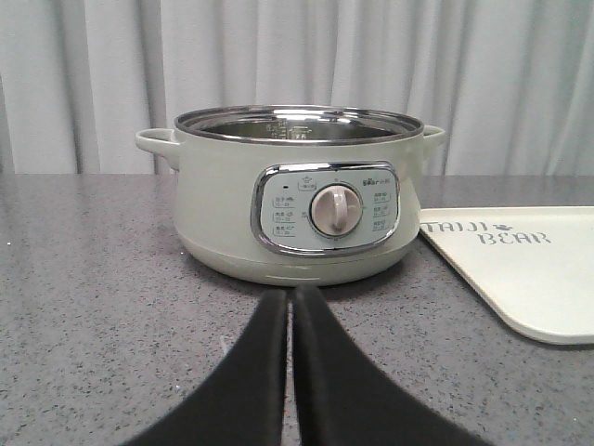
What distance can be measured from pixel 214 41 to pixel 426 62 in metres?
0.336

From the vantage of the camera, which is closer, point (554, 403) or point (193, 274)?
point (554, 403)

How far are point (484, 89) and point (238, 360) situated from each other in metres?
0.782

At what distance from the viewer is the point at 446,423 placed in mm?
63

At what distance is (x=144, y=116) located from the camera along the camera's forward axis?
2.455ft

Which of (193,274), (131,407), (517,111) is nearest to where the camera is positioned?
(131,407)

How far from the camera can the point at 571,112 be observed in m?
0.777

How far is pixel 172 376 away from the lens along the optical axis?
0.300 m

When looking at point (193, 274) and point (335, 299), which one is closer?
point (335, 299)

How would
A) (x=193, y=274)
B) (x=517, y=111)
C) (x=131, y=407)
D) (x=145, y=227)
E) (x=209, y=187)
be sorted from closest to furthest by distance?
(x=131, y=407) → (x=209, y=187) → (x=193, y=274) → (x=145, y=227) → (x=517, y=111)

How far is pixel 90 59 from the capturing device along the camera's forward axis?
712mm

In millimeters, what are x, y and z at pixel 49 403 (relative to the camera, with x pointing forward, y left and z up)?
(276, 142, -119)

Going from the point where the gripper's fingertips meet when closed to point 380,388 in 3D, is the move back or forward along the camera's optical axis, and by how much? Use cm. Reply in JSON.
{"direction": "back", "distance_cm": 4.8}

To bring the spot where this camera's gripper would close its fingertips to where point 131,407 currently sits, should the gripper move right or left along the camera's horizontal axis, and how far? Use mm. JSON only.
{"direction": "left", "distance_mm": 92}

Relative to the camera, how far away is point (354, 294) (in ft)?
1.322

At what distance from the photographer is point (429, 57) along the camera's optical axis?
72.6 centimetres

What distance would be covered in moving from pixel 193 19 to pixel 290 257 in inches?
19.50

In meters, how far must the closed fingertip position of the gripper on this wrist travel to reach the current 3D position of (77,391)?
0.227

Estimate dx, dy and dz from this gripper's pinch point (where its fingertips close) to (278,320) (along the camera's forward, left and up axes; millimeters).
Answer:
(-23, 2, 5)

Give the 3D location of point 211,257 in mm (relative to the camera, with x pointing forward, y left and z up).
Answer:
(397, 65, -47)

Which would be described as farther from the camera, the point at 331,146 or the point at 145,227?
the point at 145,227

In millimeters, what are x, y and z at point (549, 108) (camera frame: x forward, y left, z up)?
(789, -448, 162)

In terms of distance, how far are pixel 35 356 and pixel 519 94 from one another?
0.762 meters

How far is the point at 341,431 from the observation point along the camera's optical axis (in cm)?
6.1

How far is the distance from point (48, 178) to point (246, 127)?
15.41 inches

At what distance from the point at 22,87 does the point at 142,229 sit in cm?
37.2

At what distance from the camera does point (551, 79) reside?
0.774 meters
